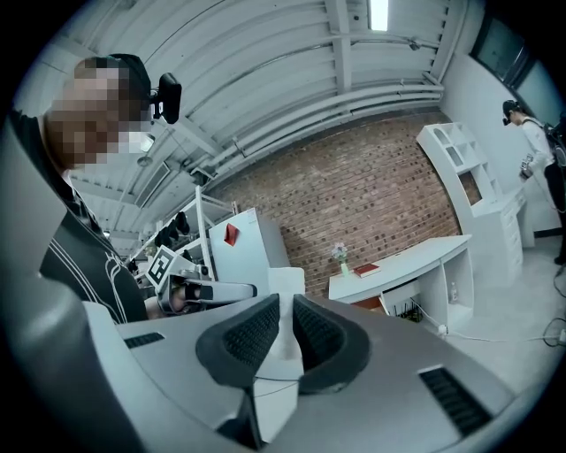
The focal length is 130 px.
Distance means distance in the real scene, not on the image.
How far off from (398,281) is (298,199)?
134.7 cm

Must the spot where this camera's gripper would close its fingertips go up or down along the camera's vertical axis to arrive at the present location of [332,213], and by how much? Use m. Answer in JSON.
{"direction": "up", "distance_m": 0.206}

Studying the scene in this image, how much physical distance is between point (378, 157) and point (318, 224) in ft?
4.033

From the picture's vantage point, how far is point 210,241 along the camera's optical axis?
1.166 metres

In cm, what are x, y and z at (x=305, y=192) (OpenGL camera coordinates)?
(27.5, 43.7, -165.3)

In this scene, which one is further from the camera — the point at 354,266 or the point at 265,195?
the point at 265,195

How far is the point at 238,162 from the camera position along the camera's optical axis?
1785 millimetres

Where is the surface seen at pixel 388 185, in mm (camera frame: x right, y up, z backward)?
(1290, 509, -1350)

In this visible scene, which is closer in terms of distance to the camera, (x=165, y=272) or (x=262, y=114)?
(x=165, y=272)

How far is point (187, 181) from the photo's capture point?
1.849 meters

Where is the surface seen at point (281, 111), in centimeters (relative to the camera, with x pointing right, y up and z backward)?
(-3.6, 173.0, -161.7)

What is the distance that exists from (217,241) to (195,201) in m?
0.541

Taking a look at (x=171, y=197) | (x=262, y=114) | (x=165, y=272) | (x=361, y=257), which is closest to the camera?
(x=165, y=272)

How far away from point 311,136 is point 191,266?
2185mm

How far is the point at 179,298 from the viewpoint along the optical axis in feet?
0.494

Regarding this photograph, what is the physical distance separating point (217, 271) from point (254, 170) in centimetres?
154.6

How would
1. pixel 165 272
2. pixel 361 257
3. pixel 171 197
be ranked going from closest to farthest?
pixel 165 272 < pixel 361 257 < pixel 171 197

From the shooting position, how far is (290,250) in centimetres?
160.4

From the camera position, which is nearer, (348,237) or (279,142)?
(348,237)

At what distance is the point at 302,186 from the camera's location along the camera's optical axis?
168.0cm

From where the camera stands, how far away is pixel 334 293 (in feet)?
2.924

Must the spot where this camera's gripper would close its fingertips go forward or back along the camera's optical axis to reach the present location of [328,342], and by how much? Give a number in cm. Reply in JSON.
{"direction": "back", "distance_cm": 4.5}

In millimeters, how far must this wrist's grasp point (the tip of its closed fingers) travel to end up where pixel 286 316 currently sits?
27

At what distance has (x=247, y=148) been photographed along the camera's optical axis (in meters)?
1.687

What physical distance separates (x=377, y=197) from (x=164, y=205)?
3531 mm

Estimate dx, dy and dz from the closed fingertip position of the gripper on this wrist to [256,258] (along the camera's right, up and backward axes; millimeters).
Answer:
(-213, -200, -906)

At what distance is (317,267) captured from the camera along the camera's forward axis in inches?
58.29
